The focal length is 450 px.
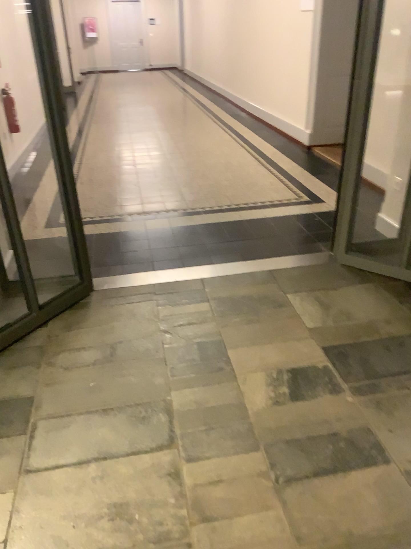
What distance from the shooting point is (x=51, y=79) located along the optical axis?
7.12 ft

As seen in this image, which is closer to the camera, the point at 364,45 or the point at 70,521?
the point at 70,521

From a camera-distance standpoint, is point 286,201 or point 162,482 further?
point 286,201

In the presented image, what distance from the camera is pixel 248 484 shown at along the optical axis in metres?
1.58

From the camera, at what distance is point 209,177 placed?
469cm

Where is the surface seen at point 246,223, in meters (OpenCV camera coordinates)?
(0.34, -0.37, 3.68)

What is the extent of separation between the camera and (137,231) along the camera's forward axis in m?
3.56

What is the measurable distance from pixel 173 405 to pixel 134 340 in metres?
0.52

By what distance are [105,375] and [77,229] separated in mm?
856

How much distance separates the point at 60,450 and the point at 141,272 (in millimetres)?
1391

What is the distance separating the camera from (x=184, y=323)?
96.9 inches

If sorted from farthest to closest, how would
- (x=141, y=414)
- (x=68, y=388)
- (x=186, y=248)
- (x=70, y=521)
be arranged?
(x=186, y=248) > (x=68, y=388) > (x=141, y=414) > (x=70, y=521)

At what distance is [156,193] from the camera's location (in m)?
4.39

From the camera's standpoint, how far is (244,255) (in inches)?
125

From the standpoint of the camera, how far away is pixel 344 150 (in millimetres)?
2719

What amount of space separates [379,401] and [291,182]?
3083mm

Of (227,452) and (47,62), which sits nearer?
(227,452)

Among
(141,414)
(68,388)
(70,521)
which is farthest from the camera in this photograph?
(68,388)

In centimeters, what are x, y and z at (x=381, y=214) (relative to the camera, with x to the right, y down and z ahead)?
(136, -42, 351)

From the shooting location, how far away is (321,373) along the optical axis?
2.08 meters

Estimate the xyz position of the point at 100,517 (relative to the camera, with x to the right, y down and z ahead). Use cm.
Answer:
(-34, 82, 149)

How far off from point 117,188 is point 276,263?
2.12 m

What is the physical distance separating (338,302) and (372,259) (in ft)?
1.98
